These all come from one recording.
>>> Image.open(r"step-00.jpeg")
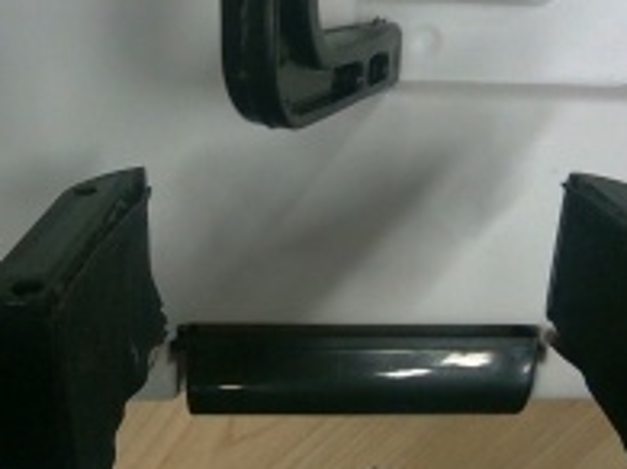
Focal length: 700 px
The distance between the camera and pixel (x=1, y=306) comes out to 2.6 inches.
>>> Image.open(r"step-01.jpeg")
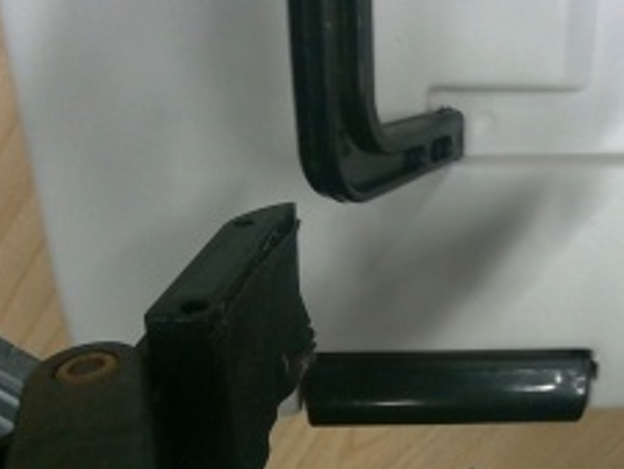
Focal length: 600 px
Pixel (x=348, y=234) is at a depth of 5.2 inches.
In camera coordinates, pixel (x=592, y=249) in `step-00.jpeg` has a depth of 3.6 inches.
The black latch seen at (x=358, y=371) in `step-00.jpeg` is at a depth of 5.2 inches.
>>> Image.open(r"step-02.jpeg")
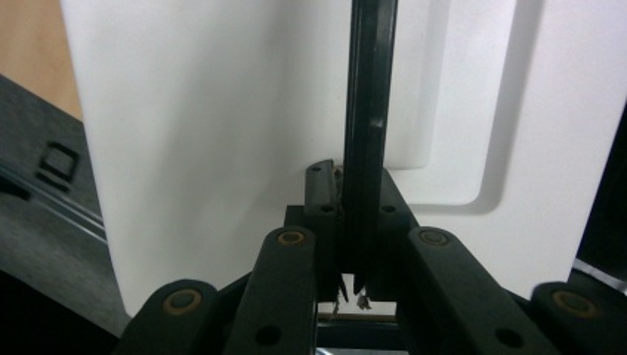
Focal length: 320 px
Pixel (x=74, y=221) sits 40.1 inches from the camera.
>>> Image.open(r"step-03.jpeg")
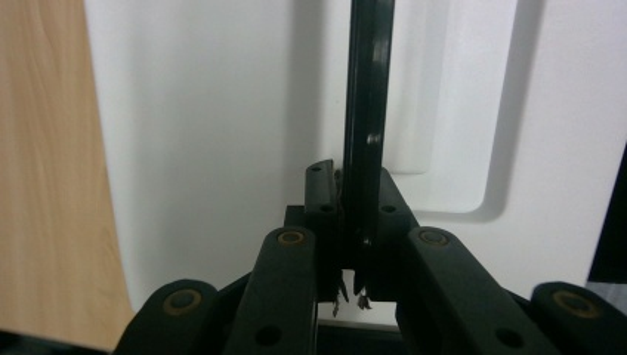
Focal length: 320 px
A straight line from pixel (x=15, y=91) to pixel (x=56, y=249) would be 7.3 inches long.
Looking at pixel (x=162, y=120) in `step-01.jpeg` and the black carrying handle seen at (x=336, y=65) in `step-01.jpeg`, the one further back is pixel (x=162, y=120) in `step-01.jpeg`.
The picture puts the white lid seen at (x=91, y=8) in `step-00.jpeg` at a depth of 4.2 inches.
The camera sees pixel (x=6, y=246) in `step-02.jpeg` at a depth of 41.1 inches.
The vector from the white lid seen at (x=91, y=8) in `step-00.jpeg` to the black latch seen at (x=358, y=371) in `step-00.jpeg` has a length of 3.1 inches.
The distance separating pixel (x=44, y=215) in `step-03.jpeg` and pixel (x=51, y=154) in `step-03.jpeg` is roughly 3.0 inches.
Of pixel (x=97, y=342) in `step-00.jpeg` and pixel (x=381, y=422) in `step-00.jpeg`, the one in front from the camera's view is pixel (x=97, y=342) in `step-00.jpeg`.
